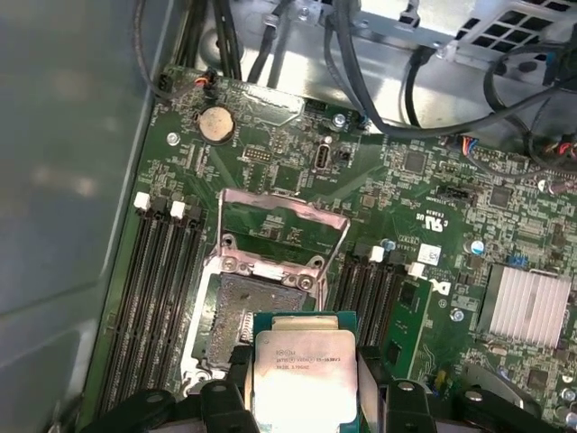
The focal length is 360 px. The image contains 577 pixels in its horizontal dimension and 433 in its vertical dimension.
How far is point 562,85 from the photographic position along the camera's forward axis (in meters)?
0.174

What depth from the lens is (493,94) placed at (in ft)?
0.688

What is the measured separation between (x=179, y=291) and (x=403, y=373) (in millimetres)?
134

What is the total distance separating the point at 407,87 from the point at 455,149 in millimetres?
49

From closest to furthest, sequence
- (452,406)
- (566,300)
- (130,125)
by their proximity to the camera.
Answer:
1. (452,406)
2. (130,125)
3. (566,300)

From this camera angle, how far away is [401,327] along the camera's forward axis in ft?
0.656

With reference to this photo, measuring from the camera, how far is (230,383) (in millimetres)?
110

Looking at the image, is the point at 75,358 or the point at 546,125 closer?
the point at 75,358

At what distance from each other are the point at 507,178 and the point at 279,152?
5.68 inches

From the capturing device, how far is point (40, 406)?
178mm

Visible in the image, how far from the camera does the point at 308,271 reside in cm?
20.4

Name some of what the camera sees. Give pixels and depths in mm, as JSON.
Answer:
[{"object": "thin silvery cpu cover", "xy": [289, 205], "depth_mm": 162}]

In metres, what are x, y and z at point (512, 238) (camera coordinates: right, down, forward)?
(0.142, 0.011, 0.223)

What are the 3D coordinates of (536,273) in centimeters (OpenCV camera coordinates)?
(15.3, 3.3, 21.6)

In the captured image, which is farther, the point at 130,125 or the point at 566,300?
the point at 566,300

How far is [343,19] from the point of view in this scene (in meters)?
0.150

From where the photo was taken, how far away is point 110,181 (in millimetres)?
191

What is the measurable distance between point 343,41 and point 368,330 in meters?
0.159
